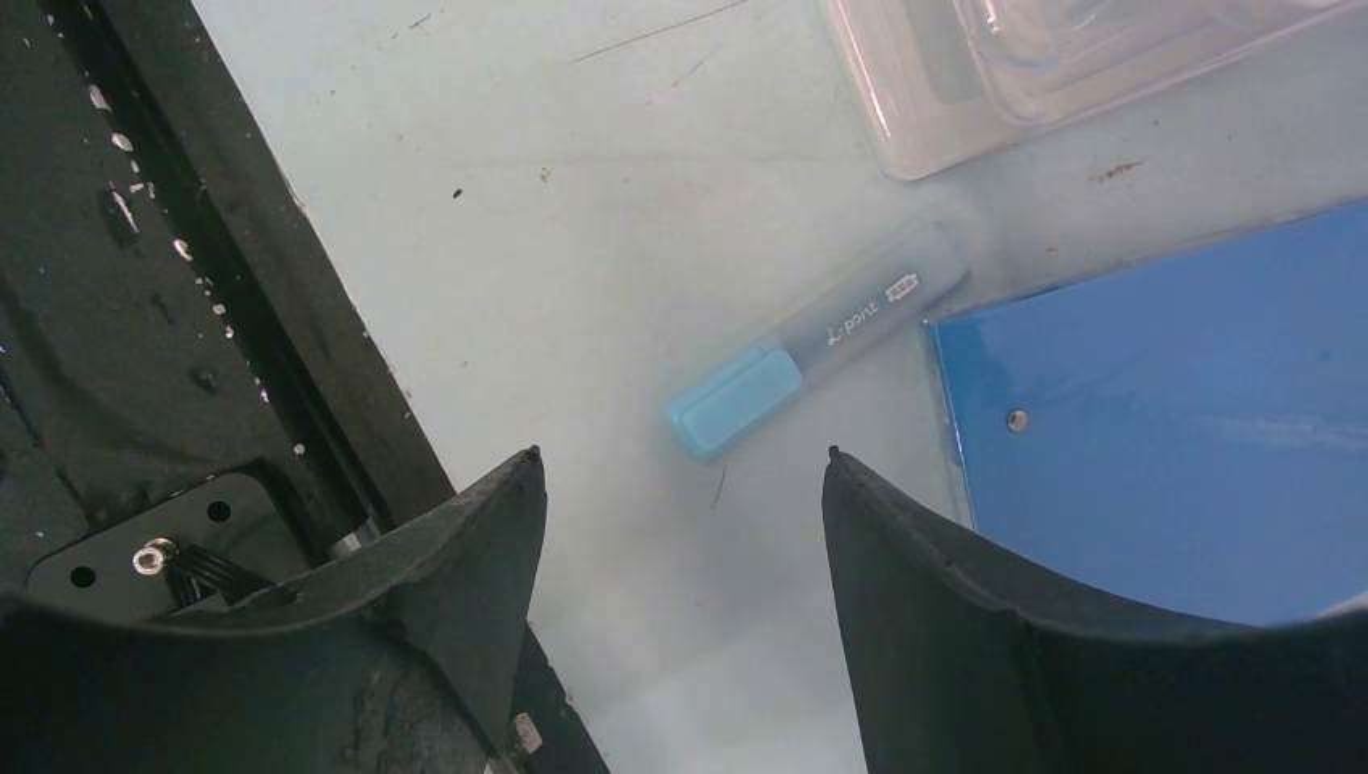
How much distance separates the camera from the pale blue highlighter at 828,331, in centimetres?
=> Around 23.1 centimetres.
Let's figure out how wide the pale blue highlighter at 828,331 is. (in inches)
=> Around 0.9 inches.
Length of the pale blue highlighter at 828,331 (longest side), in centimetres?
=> Around 11.9 centimetres.
